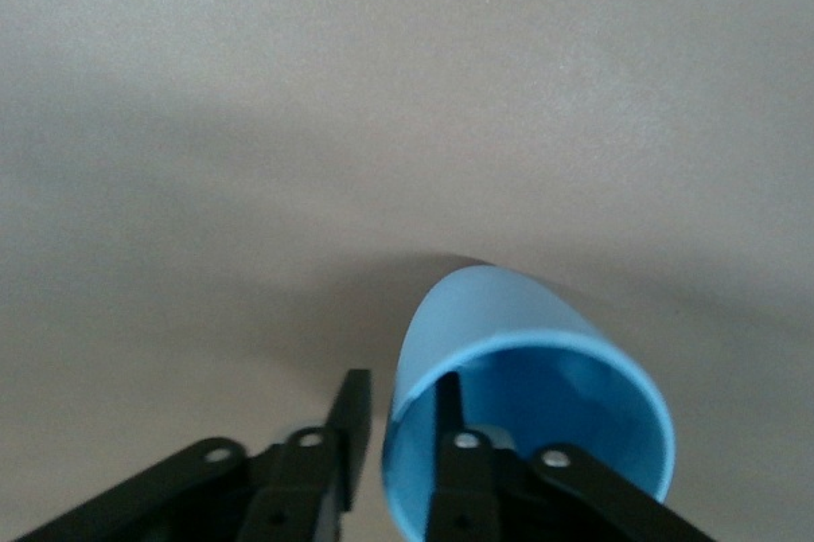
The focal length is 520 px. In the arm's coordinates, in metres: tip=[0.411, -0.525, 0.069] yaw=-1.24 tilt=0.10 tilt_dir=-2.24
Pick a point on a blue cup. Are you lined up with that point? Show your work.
Blue cup: pixel (545, 379)
Where the gripper would land: (402, 422)
Offset right in the picture ≈ 0.059 m
Offset up in the picture ≈ -0.013 m (as if seen from straight overhead; perspective puts the point's pixel above the landing spot)
Picture right, in the arm's axes = (cos(yaw), sin(yaw)) = (cos(-1.24), sin(-1.24)) = (0.325, -0.946)
Picture up, in the arm's axes = (-sin(yaw), cos(yaw)) = (0.946, 0.325)
Move = offset right · picture right + offset up · picture up = 0.059 · (0.325, -0.946) + (-0.013) · (0.946, 0.325) = (0.007, -0.060) m
New position = tip + move = (0.411, -0.525) + (0.007, -0.060) = (0.418, -0.585) m
Length of the move = √(0.007² + (-0.060)²) = 0.060 m
Lined up (within 0.02 m)? 0.060 ≥ 0.02, so no
